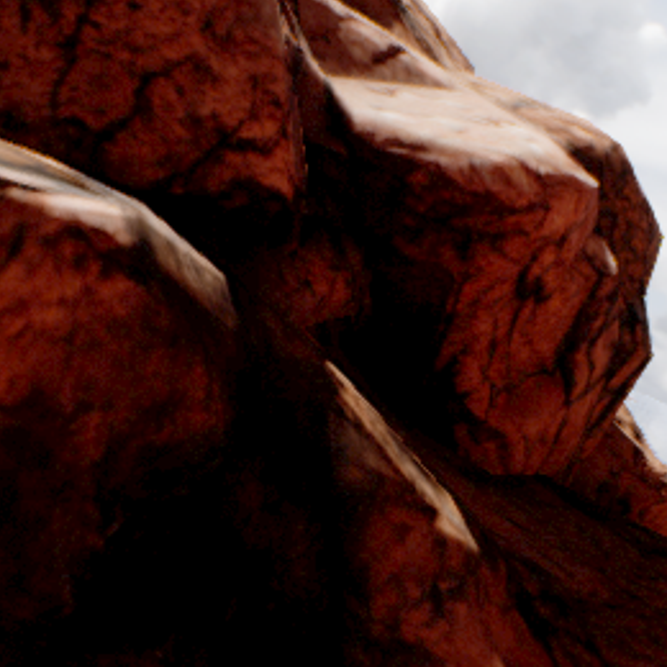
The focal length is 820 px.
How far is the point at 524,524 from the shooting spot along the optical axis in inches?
536

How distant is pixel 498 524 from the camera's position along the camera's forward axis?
12791 mm

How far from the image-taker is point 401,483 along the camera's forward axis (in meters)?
9.90

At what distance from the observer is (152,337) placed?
758cm

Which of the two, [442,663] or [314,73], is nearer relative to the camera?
[442,663]

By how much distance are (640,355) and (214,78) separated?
13.1 metres

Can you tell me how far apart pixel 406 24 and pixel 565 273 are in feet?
27.5

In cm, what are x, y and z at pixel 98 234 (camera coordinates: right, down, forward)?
(-202, -80, 726)

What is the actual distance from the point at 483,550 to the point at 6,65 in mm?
8527

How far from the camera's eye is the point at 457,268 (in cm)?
1366

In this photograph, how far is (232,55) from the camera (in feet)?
37.8

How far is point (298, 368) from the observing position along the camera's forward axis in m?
9.91

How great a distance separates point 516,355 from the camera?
1611cm

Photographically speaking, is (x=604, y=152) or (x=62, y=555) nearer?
(x=62, y=555)

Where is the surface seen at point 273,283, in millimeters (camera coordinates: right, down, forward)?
(-825, -616, 11422)

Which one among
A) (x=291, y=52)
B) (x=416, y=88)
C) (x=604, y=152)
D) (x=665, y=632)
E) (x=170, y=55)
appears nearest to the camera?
(x=170, y=55)

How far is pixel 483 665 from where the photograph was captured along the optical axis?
9678 mm

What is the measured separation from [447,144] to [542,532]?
660cm

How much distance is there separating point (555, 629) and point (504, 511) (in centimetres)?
273

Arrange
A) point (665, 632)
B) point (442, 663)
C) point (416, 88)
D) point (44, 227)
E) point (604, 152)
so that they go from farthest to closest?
point (604, 152), point (416, 88), point (665, 632), point (442, 663), point (44, 227)

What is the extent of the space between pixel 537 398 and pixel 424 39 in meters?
10.2

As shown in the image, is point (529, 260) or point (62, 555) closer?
point (62, 555)

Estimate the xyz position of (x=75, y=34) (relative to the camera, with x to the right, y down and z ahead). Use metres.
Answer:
(-3.16, -3.56, 10.72)
